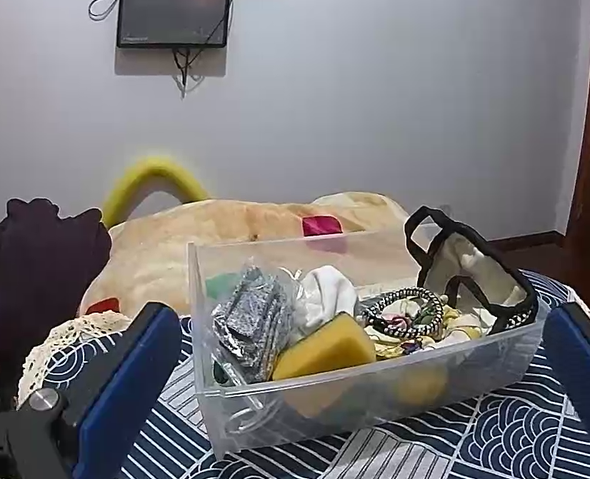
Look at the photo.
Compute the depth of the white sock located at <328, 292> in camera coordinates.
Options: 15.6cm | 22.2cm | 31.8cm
31.8cm

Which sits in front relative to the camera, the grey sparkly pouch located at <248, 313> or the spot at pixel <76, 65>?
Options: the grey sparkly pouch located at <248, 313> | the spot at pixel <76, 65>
the grey sparkly pouch located at <248, 313>

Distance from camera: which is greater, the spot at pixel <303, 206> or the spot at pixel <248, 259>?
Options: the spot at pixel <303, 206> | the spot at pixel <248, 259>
the spot at pixel <303, 206>

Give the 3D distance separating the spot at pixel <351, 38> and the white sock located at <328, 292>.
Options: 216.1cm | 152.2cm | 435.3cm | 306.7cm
152.2cm

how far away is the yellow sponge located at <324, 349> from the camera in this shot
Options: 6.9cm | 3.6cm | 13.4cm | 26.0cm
26.0cm

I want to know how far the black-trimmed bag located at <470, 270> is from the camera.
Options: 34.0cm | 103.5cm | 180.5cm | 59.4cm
34.0cm

